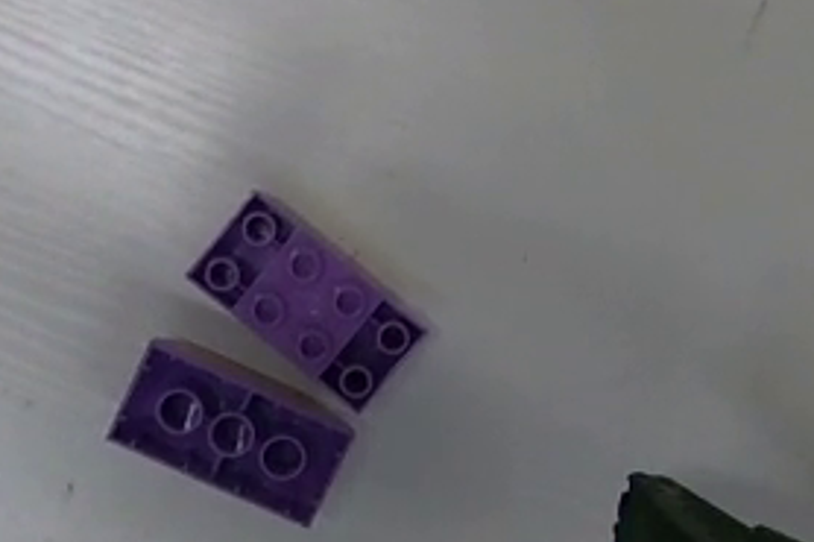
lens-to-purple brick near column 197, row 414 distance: 32.5 cm
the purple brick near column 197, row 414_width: 3.3 cm
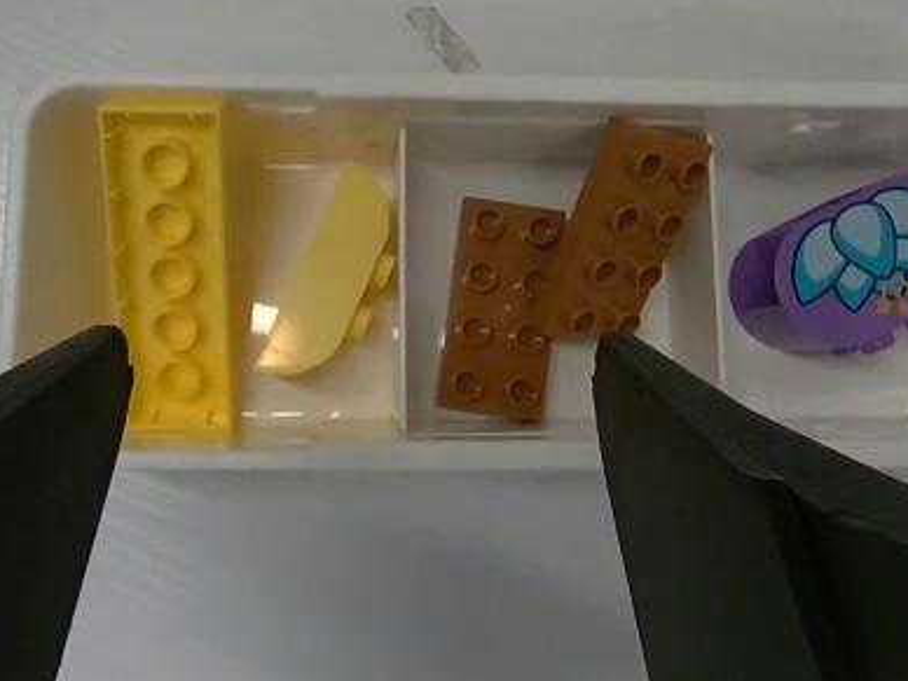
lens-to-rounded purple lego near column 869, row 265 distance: 25.6 cm
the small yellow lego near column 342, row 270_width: 2.1 cm
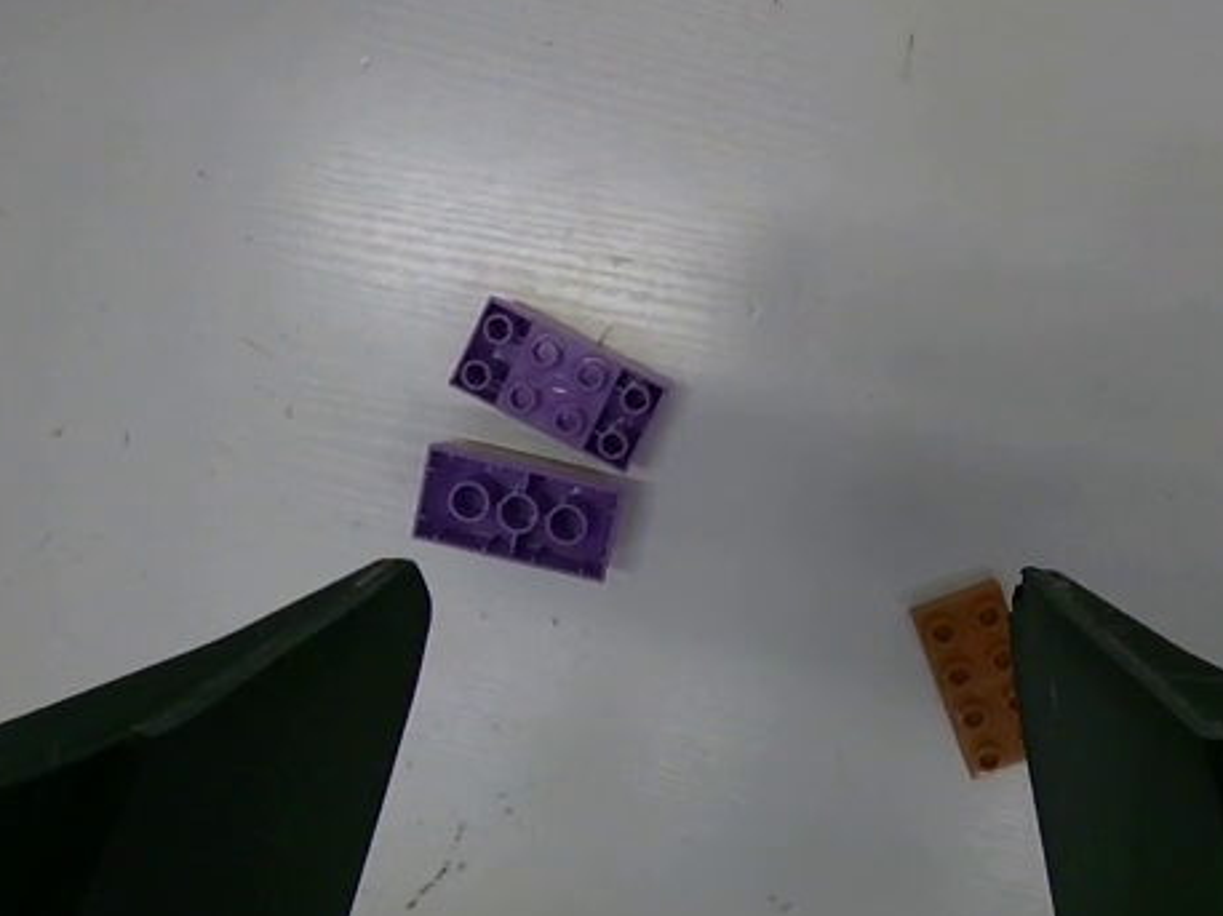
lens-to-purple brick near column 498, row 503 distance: 34.1 cm
